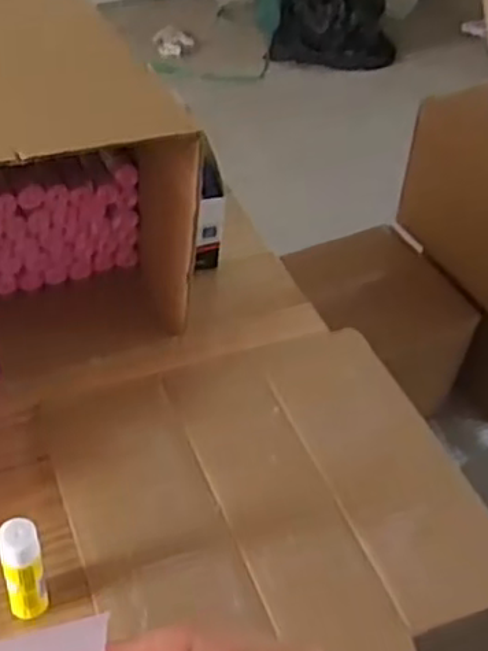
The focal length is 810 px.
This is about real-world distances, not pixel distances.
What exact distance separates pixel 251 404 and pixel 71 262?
26.8 centimetres

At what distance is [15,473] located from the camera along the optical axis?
0.74 m

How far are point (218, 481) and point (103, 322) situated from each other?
0.24 metres

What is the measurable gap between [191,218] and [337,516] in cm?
31.1

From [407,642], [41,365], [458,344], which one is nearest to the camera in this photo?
[407,642]

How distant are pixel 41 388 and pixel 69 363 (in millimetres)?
44

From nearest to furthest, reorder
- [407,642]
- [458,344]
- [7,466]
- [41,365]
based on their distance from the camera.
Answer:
[407,642] → [7,466] → [41,365] → [458,344]

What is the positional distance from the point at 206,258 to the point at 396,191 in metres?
0.62

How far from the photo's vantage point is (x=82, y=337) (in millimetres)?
878

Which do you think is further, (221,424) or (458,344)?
(458,344)

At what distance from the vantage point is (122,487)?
0.74m

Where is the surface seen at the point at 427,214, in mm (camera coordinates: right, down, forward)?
(313, -191, 1410)

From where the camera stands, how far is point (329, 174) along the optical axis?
61.10 inches

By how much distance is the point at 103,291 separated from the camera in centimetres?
92.3

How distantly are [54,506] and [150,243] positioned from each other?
31.9 centimetres

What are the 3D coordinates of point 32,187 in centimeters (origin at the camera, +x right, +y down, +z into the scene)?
(-22.1, -14.4, 83.0)

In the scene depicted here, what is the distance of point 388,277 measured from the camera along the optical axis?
1499mm

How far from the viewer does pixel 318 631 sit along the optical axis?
25.92 inches

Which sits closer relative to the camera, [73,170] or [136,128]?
[136,128]

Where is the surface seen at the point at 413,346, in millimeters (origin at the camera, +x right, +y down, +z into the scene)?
(301, 36, 1467)

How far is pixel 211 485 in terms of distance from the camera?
753 mm

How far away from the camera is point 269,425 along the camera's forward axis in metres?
0.81

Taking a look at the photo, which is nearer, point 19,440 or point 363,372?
point 19,440
